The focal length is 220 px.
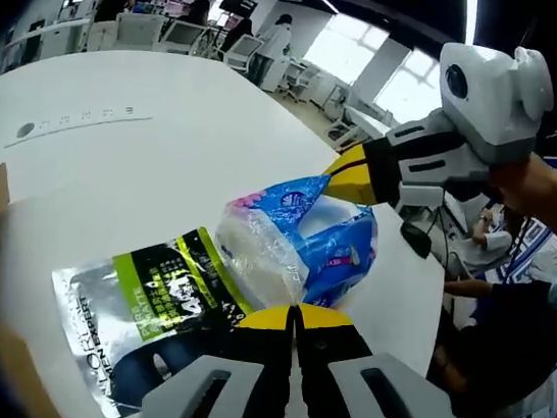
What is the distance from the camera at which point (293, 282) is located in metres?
0.12

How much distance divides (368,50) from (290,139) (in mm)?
4963

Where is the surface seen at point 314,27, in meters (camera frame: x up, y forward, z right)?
(4.486, 3.843, 0.776)

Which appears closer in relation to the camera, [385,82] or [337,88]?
[385,82]

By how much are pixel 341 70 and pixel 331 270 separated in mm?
5236

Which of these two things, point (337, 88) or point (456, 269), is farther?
point (337, 88)

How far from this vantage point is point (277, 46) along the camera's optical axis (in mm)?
2579

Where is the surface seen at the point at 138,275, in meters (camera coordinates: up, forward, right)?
(-0.053, 0.141, -0.114)

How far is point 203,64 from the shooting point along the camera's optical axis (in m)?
0.65

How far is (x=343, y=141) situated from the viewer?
1956mm

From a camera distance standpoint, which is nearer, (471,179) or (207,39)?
(471,179)

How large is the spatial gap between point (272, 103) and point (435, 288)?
66.3 cm

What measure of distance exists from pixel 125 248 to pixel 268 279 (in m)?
0.13

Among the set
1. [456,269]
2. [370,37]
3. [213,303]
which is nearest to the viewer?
[213,303]

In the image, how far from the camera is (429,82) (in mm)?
3010

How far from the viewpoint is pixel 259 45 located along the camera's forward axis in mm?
2281

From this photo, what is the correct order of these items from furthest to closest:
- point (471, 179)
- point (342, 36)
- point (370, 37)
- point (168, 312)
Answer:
point (342, 36), point (370, 37), point (168, 312), point (471, 179)

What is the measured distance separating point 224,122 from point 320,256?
352 mm

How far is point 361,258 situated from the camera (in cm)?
13.7

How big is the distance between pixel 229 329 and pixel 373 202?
14.8 cm

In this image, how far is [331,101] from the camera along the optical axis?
13.942 feet

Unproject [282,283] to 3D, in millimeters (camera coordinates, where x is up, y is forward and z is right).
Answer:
(-42, 117, 2)

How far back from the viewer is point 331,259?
0.412 feet
